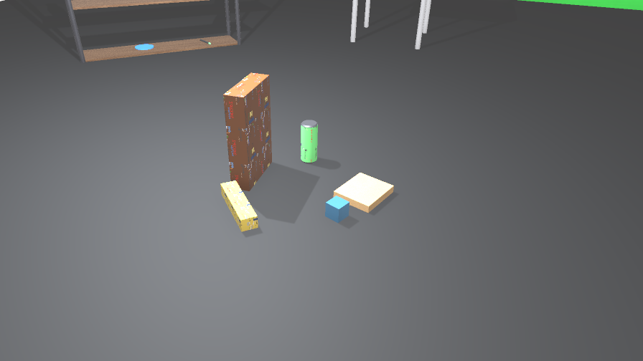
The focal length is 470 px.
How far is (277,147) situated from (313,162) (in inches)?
6.32

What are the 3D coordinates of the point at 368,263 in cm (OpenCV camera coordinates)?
(11.2, 20.0, 112.2)

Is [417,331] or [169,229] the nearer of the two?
[417,331]

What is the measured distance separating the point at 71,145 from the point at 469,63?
192.4 cm

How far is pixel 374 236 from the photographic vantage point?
1211 mm

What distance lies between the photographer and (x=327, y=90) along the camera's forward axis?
2085mm

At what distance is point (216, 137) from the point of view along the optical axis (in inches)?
65.43

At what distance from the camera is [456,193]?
4.579 feet

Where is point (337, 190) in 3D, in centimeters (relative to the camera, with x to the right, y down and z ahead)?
(4.7, 2.8, 135.1)

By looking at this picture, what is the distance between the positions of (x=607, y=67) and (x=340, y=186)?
1.94m

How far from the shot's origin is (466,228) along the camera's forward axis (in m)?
1.25

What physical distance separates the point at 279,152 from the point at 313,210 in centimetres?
35.8

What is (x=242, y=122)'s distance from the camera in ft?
4.13

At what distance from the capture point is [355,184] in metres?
1.38

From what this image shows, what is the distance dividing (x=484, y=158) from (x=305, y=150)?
0.61 m

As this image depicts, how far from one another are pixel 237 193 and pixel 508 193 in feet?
2.62

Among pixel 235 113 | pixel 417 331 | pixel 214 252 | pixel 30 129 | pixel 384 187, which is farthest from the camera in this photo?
pixel 30 129

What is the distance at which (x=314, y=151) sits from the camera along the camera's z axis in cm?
150.7

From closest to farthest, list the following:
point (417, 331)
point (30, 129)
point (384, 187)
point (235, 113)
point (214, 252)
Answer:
point (417, 331), point (214, 252), point (235, 113), point (384, 187), point (30, 129)

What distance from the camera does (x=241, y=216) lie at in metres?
1.20

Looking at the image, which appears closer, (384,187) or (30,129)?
(384,187)

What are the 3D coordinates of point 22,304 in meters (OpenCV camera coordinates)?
(-0.628, 0.260, 0.985)
